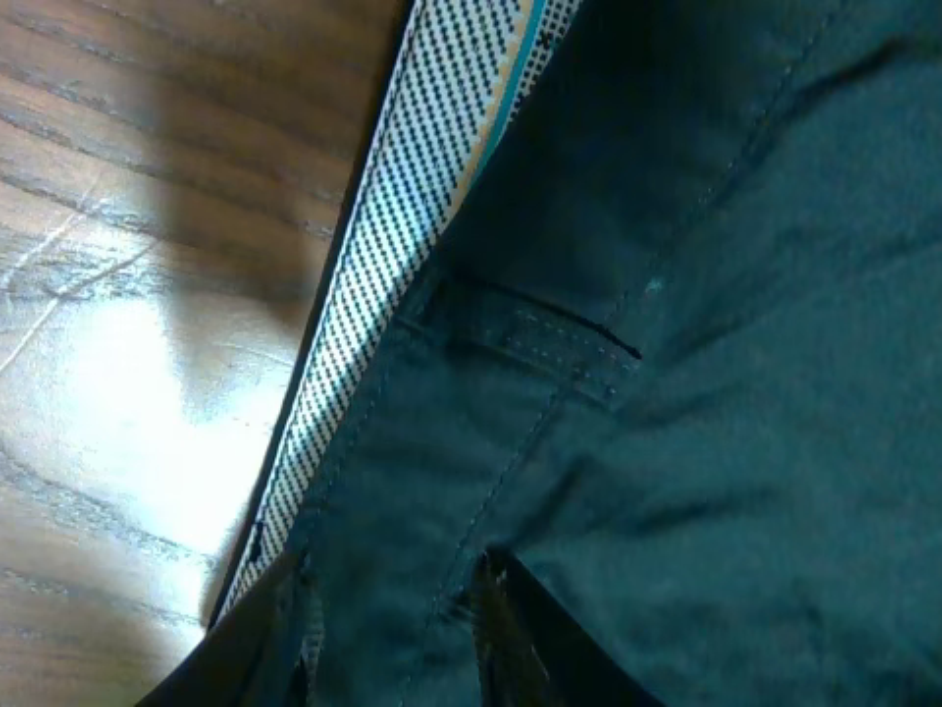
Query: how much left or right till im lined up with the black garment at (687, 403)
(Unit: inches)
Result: 2.6 in right
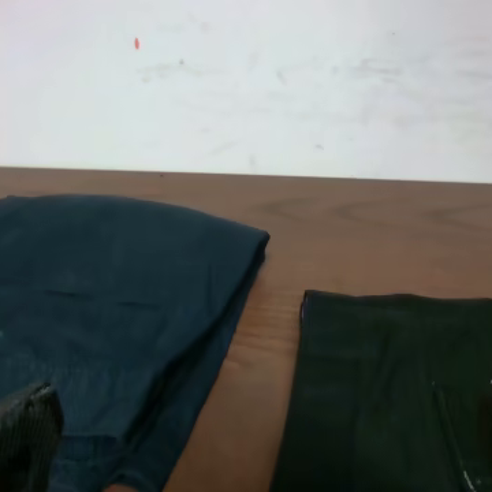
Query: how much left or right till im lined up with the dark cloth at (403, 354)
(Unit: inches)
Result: 3.7 in right
